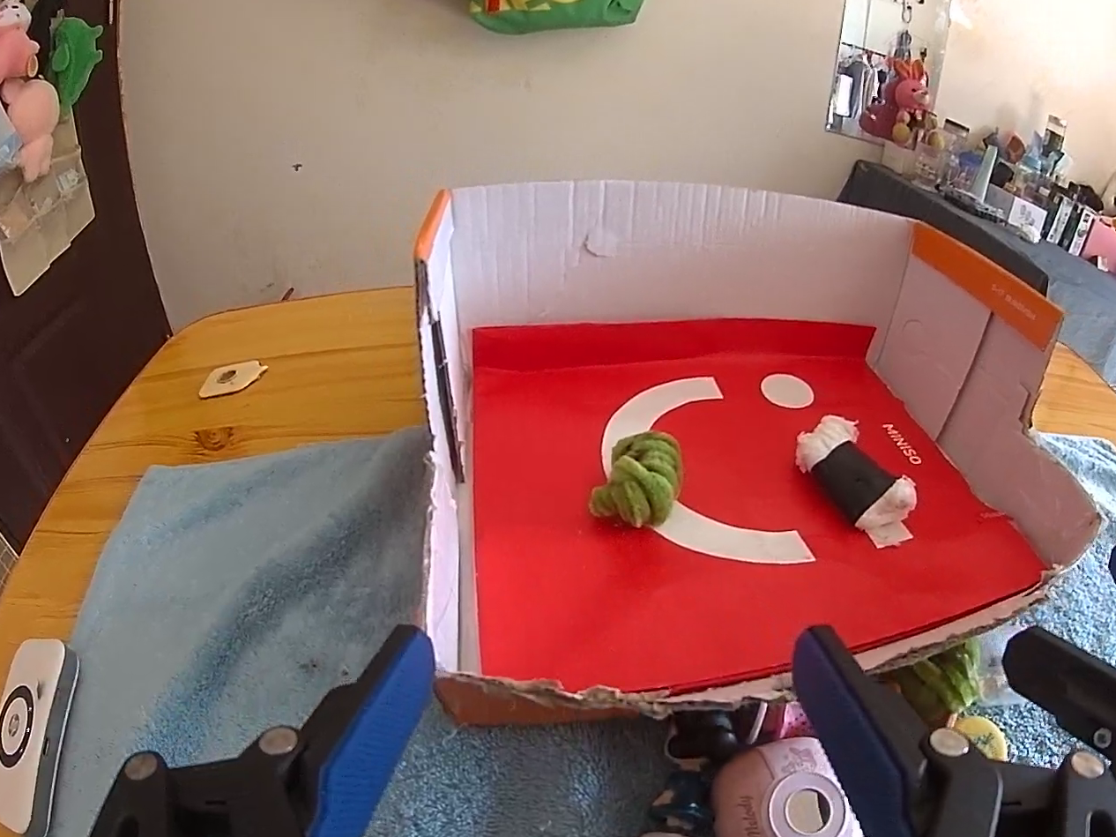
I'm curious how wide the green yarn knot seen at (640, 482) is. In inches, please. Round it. 1 in
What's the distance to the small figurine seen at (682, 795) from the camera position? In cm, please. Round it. 14 cm
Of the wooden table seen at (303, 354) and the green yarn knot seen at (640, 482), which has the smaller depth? the green yarn knot
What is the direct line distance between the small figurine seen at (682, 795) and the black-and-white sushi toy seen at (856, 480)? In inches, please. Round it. 6 in
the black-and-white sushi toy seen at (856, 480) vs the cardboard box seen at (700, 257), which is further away the cardboard box
